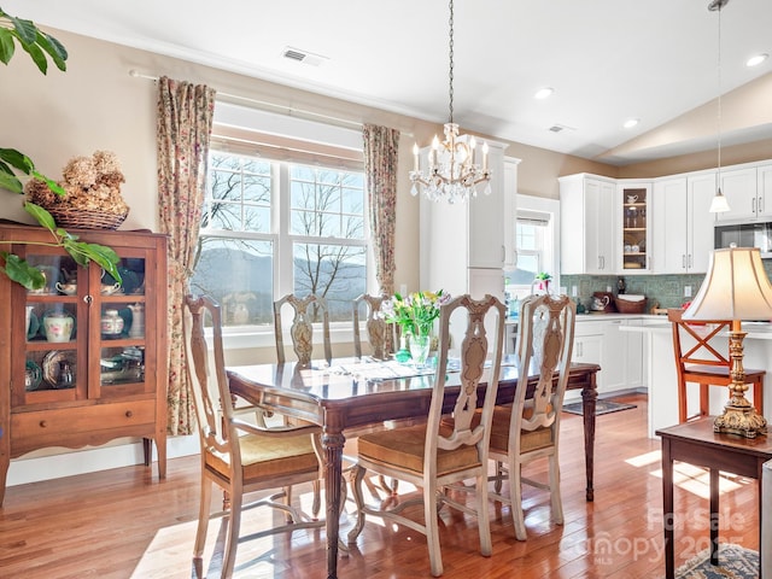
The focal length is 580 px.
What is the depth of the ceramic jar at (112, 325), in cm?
355.5
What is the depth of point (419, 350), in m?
3.170
